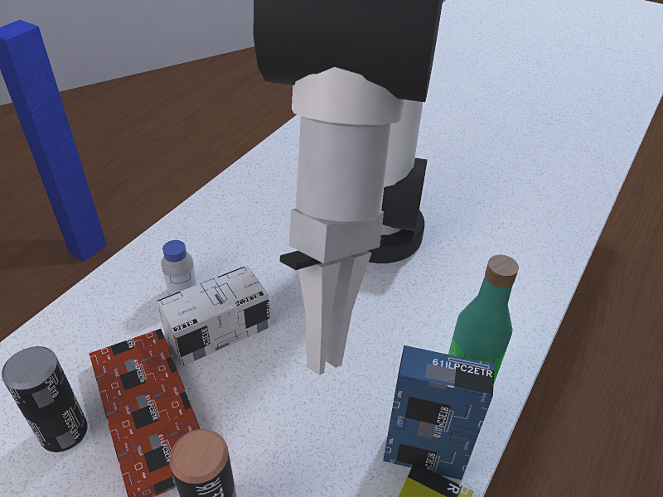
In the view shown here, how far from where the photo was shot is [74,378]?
29.98 inches

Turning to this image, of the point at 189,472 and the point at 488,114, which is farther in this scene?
the point at 488,114

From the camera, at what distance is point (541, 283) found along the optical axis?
0.903 metres

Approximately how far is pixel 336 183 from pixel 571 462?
1.496 metres

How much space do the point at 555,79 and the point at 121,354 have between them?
1119 millimetres

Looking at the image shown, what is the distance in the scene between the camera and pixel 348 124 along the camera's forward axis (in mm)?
426

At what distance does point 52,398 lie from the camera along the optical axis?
0.626 meters

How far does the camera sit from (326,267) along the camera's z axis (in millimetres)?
473

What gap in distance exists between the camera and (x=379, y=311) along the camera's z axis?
2.804ft

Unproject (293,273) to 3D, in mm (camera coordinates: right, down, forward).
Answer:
(-56, 38, 905)

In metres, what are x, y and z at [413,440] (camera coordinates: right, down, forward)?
(0.087, 0.205, 0.645)

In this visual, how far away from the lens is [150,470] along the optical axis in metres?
0.649

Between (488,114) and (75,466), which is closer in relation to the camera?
(75,466)

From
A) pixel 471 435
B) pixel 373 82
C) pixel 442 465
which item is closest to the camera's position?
pixel 373 82

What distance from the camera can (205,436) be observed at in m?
0.561

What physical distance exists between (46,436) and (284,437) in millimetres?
261

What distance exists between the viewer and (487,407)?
1.885 feet

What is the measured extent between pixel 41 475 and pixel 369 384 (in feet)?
1.278

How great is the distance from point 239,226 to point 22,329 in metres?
0.346

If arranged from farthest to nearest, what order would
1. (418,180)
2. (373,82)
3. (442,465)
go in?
1. (418,180)
2. (442,465)
3. (373,82)

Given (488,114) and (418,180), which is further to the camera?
(488,114)

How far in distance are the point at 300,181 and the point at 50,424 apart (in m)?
0.410

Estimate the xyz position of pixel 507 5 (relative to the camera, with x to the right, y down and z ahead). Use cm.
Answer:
(49.2, -67.9, 168.8)
